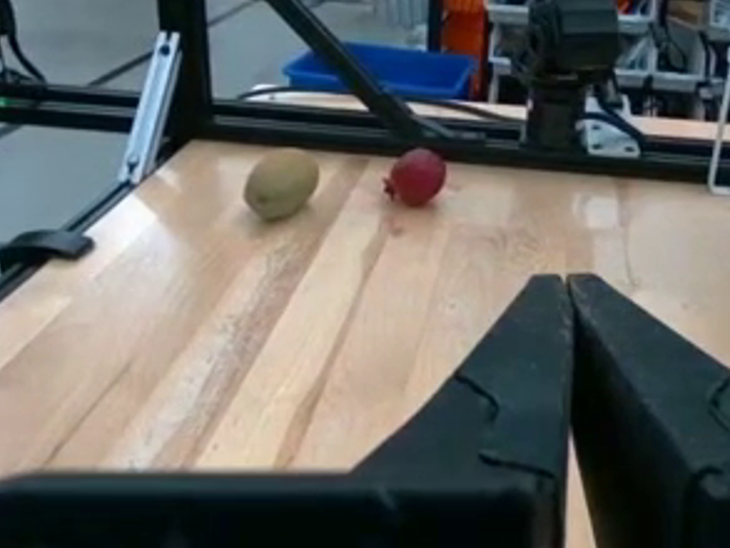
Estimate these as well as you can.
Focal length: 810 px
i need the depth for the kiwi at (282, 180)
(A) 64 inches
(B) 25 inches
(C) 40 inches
B
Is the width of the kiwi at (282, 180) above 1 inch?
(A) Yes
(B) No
A
